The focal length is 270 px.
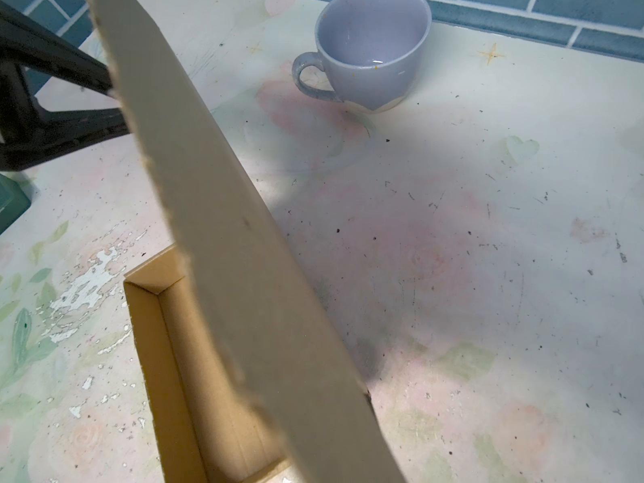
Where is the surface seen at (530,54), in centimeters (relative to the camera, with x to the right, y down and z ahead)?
(25.9, -21.7, 32.2)

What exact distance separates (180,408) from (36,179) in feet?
1.31

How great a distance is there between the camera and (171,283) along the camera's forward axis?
1.025ft

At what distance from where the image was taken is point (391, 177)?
30.6 cm

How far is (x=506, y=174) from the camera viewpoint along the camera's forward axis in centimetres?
27.7

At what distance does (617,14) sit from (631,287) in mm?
302

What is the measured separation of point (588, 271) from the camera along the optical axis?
0.743 feet

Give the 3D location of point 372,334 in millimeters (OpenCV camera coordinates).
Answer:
(48, 83, 252)

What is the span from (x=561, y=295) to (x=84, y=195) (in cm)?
57.2

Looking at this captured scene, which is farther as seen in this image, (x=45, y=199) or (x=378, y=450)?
(x=45, y=199)

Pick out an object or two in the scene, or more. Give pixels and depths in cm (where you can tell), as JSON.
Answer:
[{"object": "cardboard", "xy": [240, 250]}, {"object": "lavender cup", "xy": [370, 53], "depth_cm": 35.2}]

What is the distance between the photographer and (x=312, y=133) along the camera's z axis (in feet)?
1.16

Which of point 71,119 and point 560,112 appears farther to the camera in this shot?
point 560,112

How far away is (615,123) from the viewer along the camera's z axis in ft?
0.88

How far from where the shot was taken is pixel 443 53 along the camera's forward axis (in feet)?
1.16

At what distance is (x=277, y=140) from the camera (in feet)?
1.19

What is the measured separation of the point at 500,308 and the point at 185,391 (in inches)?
11.86

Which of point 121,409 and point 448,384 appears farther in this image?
point 121,409
